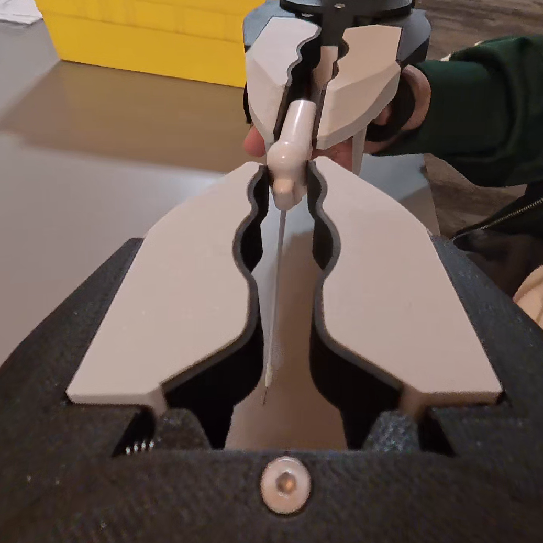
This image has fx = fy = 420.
How big is the depth gap between the point at (269, 136) and the point at (256, 200)? I need it in metres. -> about 0.037 m
Camera-to-point at (286, 297) range? I need it in metres. -> about 0.264 m
Which of the point at (512, 383) and the point at (186, 167) is at the front, depth-wise? -> the point at (512, 383)
I want to know how far the point at (95, 40) is from the camera. I need it in metres. -> about 0.386 m
What's the z-distance of the point at (28, 32) from the camera? I need it in metres. -> about 0.448 m
Estimate the true distance between the point at (28, 32) and the point at (186, 167). I need it in metres. -> about 0.304 m
